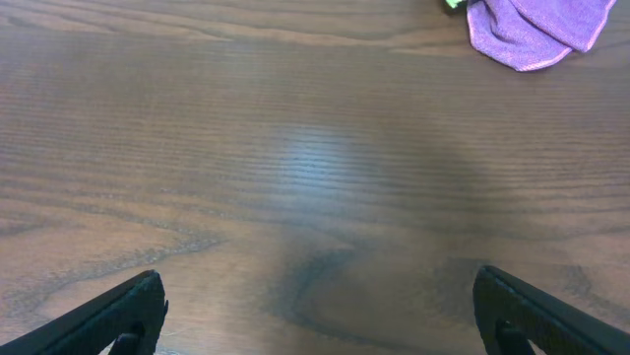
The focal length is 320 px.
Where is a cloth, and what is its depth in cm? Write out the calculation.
Pixel: (526, 31)
Endpoints: (471, 35), (598, 35)
Apparent size = 598 - 471 = 127 px
Actual size: about 11.0 cm
Distance from the camera = focal length * actual size / apparent size = 320 * 11.0 / 127 = 27.7 cm
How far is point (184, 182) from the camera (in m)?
0.209
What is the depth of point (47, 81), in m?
0.252
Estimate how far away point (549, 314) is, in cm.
6.4
